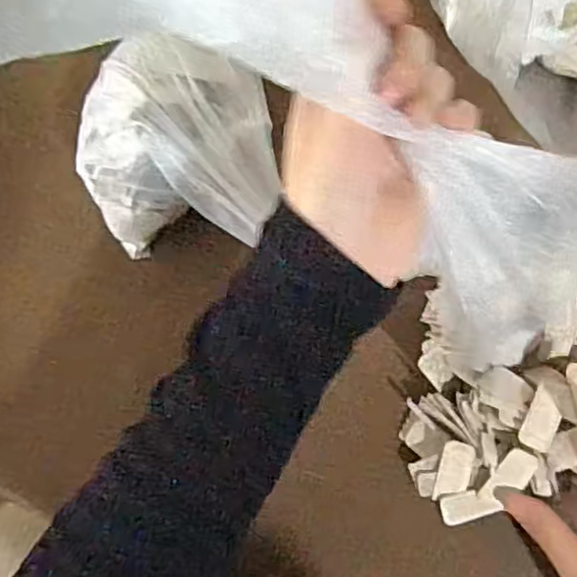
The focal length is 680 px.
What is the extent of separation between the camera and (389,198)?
0.288 meters

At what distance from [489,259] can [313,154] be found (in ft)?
0.329

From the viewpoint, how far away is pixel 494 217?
0.306 metres

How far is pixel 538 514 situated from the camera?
1.112 ft

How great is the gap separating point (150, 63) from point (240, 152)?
75 millimetres

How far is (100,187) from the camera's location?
15.84 inches

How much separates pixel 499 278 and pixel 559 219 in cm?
4.2

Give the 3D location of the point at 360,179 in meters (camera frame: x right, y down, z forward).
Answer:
(0.031, -0.046, 0.282)

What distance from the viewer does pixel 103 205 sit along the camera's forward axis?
40.9 centimetres

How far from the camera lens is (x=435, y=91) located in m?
0.288

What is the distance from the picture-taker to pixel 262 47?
26.8cm

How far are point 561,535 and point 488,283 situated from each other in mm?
137

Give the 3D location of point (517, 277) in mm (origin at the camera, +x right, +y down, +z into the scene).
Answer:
(114, -6, 322)

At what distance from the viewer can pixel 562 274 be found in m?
0.332

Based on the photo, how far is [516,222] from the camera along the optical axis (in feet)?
1.020

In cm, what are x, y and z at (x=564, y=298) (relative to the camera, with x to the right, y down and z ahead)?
(14.6, 0.5, 33.8)
